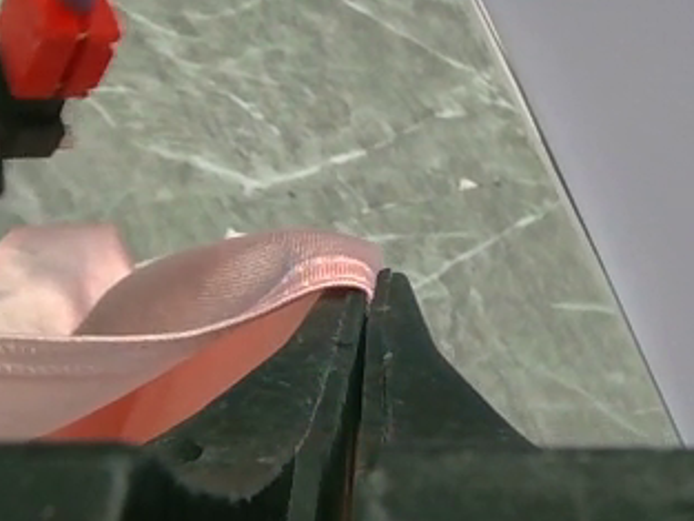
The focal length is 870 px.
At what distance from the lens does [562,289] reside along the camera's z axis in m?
0.649

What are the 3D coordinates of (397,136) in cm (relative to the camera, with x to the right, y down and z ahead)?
(3.7, -9.0, 62.2)

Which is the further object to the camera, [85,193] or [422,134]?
[422,134]

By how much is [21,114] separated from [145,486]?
0.136 m

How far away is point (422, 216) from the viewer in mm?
606

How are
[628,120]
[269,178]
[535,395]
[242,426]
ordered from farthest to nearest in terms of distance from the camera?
1. [628,120]
2. [535,395]
3. [269,178]
4. [242,426]

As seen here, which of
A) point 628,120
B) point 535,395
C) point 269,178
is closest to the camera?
point 269,178

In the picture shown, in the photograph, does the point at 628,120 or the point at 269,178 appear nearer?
the point at 269,178

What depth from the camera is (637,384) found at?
0.653 metres

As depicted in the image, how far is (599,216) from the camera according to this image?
68.9 cm

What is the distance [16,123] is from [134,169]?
356 millimetres

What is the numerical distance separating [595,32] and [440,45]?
12.1 cm

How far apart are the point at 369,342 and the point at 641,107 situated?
58.2 cm

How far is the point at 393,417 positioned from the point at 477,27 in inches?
26.44

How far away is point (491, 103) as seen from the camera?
68.7 centimetres

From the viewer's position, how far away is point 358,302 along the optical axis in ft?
0.412

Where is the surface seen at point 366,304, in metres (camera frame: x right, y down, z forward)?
(0.003, 0.006, 0.126)

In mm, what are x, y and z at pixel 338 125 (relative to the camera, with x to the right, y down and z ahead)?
(-6, -94, 598)

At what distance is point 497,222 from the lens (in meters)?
0.641

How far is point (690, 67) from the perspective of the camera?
1.946 ft

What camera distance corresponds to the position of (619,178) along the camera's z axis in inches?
26.16

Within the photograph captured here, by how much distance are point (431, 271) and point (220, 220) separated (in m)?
0.151
